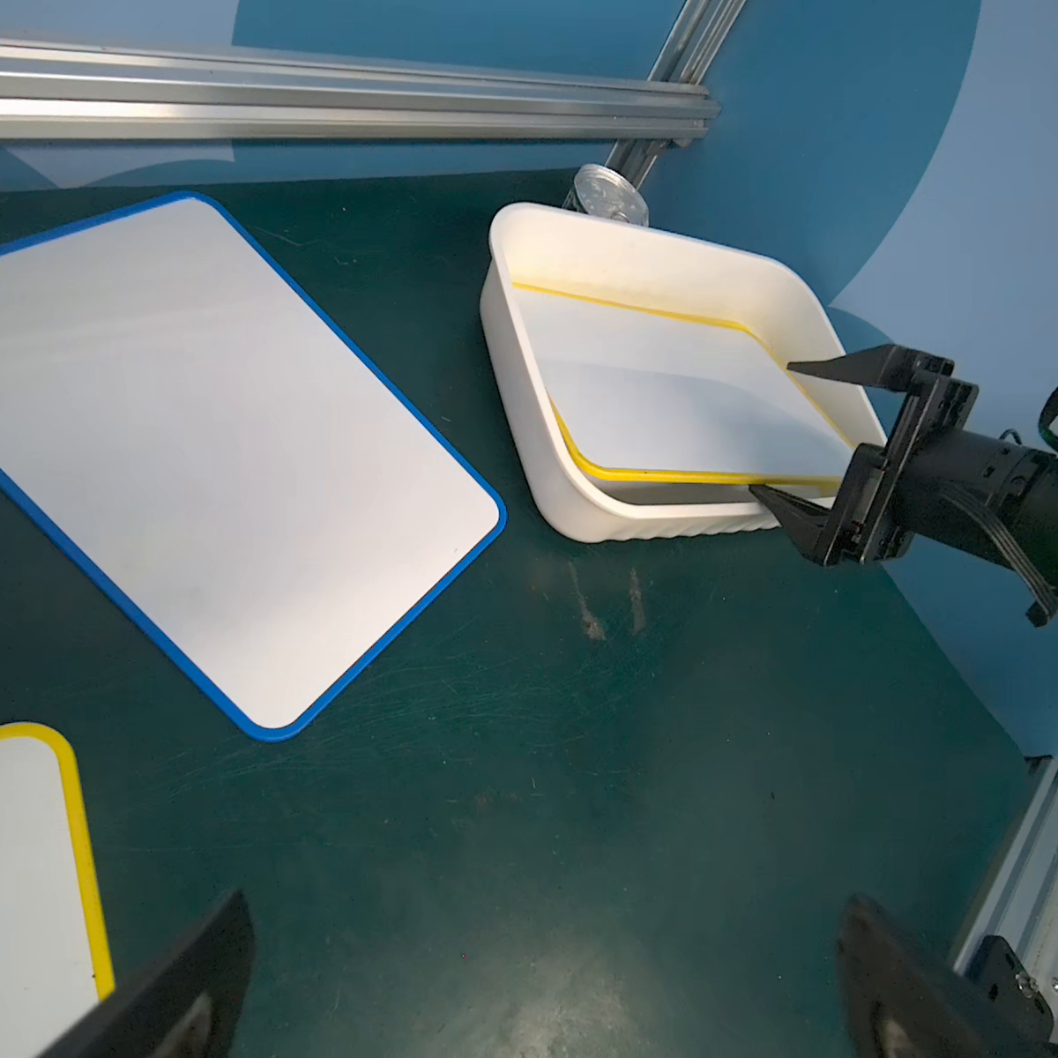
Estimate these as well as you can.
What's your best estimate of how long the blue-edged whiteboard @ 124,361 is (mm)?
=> 293
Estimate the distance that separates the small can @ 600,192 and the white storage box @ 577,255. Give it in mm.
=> 70
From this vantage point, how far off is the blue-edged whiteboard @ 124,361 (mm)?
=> 331
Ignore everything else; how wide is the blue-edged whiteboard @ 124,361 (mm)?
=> 203
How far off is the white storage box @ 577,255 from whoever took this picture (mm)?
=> 460
